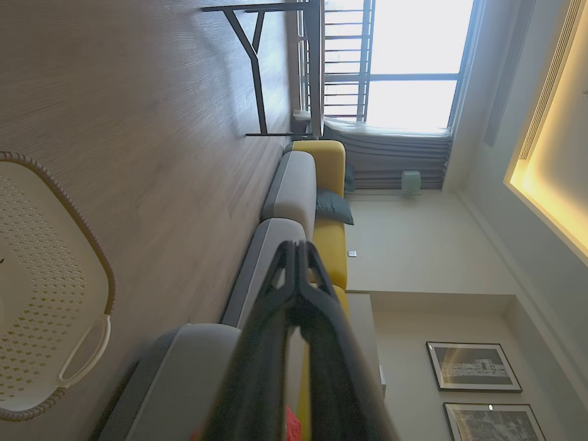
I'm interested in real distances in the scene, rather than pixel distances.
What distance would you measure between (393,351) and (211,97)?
2.514 metres

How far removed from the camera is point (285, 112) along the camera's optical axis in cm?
290.6

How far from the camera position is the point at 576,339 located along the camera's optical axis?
7.022 feet

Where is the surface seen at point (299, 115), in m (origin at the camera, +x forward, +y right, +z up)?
(3.566, 0.065, 1.267)

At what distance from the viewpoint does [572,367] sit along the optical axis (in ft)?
6.807

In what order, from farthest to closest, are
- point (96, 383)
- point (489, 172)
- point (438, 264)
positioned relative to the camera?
1. point (489, 172)
2. point (438, 264)
3. point (96, 383)

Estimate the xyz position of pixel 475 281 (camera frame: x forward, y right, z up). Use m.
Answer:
(2.780, 1.721, -0.580)

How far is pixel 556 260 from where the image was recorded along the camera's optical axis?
93.36 inches

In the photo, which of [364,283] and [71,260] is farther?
[364,283]

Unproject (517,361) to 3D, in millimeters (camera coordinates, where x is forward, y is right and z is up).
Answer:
(2529, 1953, -1242)

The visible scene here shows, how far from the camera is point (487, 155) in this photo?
342.3 cm

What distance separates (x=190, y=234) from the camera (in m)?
1.102

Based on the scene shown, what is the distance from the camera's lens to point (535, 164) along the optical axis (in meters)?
2.584

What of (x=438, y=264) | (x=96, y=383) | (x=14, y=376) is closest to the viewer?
(x=14, y=376)

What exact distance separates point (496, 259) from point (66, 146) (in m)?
3.573

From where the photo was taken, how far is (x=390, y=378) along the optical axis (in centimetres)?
247.4

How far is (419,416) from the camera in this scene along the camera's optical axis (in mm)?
2243

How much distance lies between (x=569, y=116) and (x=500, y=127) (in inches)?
40.77

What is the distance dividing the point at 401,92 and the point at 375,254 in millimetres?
2087

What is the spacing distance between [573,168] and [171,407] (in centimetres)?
291.9

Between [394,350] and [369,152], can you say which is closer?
[394,350]

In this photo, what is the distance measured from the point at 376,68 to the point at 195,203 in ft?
10.547

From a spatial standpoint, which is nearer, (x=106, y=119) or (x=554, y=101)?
(x=106, y=119)
